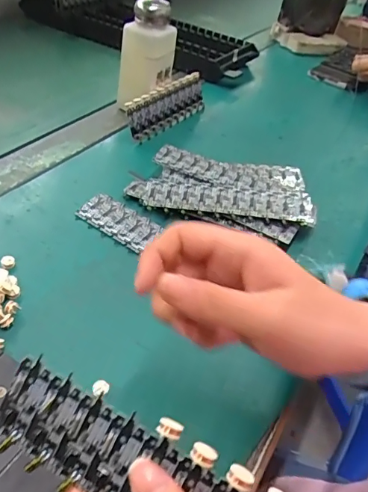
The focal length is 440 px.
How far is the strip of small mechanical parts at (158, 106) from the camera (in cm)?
53.8
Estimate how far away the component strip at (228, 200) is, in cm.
41.9
